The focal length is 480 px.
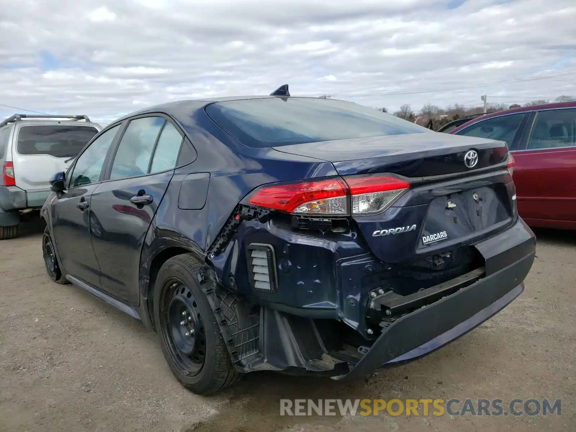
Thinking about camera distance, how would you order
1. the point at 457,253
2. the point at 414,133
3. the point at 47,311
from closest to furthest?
the point at 457,253
the point at 414,133
the point at 47,311

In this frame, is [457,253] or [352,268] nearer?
[352,268]

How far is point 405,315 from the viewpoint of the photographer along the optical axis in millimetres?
2033

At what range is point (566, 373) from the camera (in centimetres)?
276

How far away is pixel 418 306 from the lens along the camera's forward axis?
2.12 meters

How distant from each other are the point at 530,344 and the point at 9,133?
25.2ft

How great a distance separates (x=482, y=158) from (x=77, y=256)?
10.7ft

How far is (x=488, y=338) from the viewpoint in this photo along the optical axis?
3.27 metres

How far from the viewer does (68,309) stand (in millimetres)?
4297

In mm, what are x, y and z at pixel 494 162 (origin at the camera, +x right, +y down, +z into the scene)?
(1120, -291, 2619)

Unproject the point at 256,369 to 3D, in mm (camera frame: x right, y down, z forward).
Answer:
(-150, 731, 2293)

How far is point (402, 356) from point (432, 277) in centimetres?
41

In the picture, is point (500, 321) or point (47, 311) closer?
point (500, 321)

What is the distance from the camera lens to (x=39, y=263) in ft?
19.7

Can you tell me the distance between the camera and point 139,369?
3.13 m

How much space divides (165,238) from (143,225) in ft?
0.95

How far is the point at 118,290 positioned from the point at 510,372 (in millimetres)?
2615

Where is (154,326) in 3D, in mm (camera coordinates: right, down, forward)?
(-859, 711, 3104)

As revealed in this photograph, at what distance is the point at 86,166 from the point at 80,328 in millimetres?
1341

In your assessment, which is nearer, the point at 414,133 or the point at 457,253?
the point at 457,253

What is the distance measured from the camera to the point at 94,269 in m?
3.75

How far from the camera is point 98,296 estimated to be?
3.79 meters

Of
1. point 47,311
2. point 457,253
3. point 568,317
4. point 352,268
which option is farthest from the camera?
point 47,311
